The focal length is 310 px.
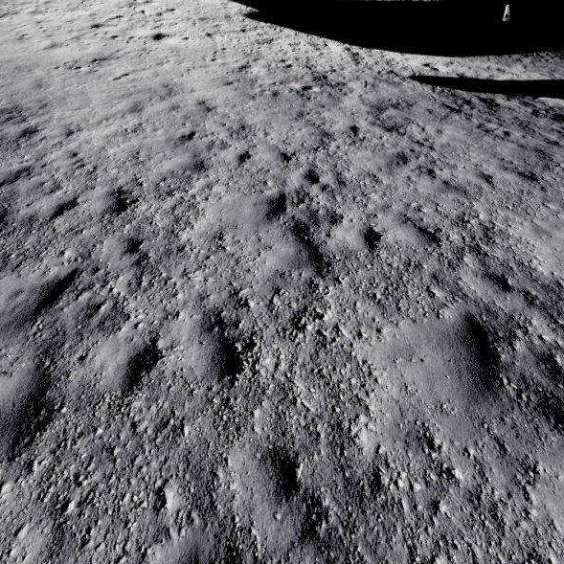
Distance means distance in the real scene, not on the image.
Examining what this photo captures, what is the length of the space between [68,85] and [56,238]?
28.5 feet

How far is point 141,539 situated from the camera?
2.53m

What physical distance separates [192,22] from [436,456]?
2391 cm

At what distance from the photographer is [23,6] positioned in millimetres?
15392

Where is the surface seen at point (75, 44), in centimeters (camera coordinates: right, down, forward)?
(-923, -1059, 1319)

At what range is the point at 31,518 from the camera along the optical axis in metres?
2.62

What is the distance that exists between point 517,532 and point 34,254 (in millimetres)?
6889

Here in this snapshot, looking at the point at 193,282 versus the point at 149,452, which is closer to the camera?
the point at 149,452

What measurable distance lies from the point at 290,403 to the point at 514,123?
42.4 feet

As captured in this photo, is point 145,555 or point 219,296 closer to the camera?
point 145,555

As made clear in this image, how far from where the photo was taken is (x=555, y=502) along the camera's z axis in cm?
278

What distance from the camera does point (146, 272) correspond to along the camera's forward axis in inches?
184

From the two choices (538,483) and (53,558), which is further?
(538,483)

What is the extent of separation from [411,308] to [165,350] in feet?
10.9

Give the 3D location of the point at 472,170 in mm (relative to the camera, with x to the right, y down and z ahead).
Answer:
(4672, -2736, 7638)

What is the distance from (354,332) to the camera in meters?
4.00

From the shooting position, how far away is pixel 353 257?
5.08 m

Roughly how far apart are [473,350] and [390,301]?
45.0 inches

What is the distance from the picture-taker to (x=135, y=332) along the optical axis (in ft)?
12.9

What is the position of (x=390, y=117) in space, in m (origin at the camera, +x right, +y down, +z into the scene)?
(3.75, -5.73, 10.68)

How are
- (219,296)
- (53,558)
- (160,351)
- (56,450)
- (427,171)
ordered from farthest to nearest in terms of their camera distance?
1. (427,171)
2. (219,296)
3. (160,351)
4. (56,450)
5. (53,558)

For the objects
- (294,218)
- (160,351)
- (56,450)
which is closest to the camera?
(56,450)

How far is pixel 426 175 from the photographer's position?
24.1ft
